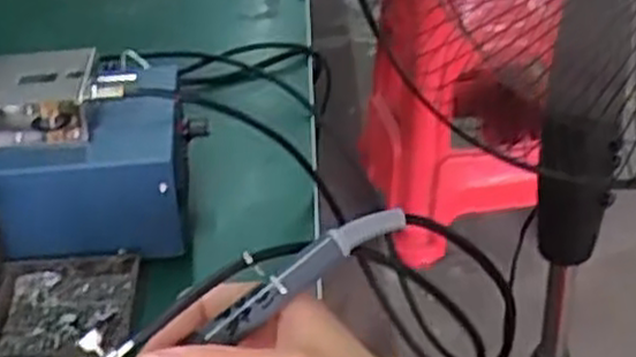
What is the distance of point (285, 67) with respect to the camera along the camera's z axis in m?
0.679

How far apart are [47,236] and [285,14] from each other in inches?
15.35

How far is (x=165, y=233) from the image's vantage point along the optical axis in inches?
18.10

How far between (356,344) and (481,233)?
4.632 feet

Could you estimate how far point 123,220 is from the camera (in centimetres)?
45.3

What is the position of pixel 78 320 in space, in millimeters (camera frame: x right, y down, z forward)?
(-121, 72, 425)

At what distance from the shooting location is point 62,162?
1.435 feet

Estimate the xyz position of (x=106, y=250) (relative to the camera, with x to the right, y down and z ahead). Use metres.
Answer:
(-0.115, 0.039, 0.460)

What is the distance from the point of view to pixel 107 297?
44.2 cm

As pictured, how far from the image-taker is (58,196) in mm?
441

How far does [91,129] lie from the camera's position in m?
0.465

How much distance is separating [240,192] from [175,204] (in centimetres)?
9.3

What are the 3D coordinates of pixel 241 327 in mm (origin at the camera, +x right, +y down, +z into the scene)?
(-29, 57, 324)

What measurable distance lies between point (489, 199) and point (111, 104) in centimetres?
120.9

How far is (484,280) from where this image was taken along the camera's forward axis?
1.716 metres

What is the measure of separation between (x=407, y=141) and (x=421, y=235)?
0.187 m

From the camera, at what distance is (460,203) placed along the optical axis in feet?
5.270

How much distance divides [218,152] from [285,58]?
176mm
